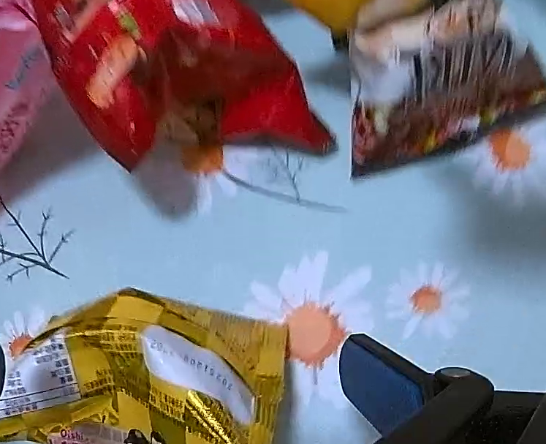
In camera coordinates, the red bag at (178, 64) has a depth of 0.211 meters.
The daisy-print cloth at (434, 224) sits 0.233 meters from the camera.
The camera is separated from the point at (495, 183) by 0.238 meters.
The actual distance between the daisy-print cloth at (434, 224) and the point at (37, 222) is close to 0.190 meters.
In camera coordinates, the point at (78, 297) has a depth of 0.231 meters.
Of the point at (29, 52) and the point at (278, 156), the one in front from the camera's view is the point at (29, 52).
